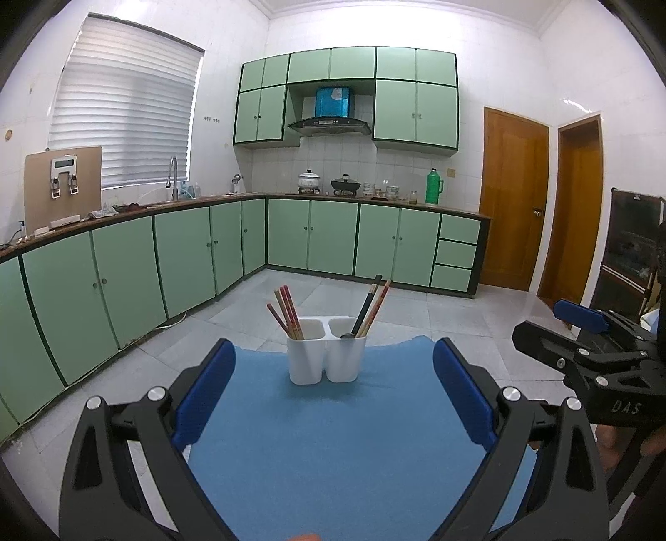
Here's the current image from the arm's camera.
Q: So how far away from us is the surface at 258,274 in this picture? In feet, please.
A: 8.1 ft
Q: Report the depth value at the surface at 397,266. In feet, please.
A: 7.5 ft
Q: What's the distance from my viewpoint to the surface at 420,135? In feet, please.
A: 6.3 ft
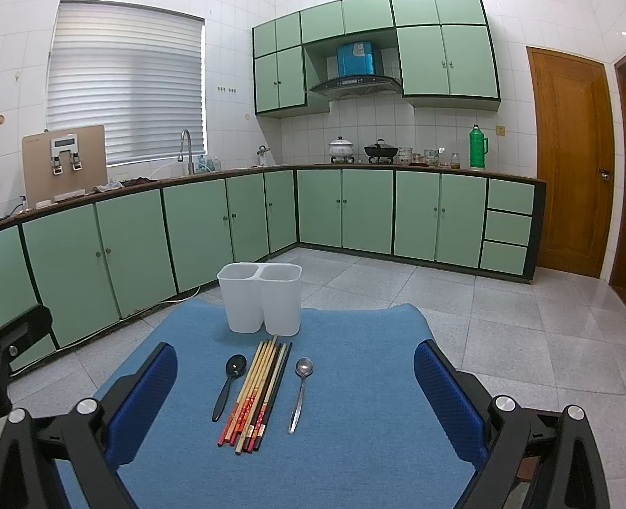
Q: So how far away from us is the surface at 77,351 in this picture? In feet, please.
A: 3.6 ft
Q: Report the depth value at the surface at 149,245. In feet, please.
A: 4.9 ft
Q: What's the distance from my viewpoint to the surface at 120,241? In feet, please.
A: 4.4 ft
